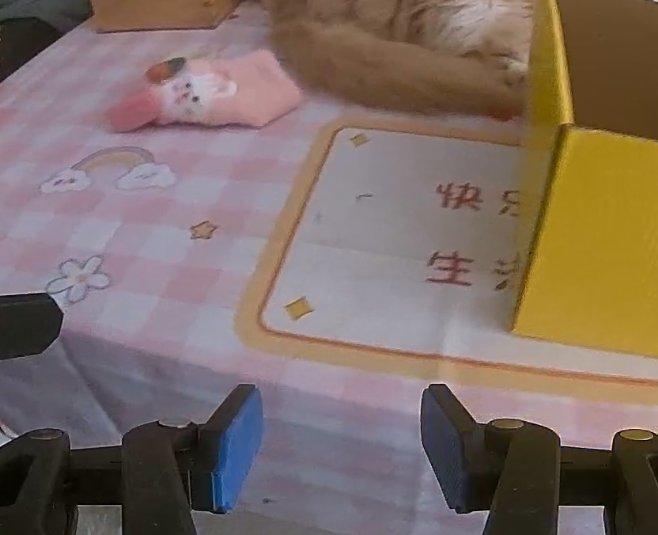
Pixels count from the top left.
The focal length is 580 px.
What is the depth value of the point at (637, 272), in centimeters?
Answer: about 22.6 centimeters
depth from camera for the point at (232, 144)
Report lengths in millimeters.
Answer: about 401 millimeters
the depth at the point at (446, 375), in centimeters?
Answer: about 26.1 centimeters
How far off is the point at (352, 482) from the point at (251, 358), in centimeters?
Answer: about 9.0 centimeters
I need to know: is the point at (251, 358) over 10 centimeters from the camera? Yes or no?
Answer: yes
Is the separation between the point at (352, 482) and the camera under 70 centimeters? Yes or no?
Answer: yes
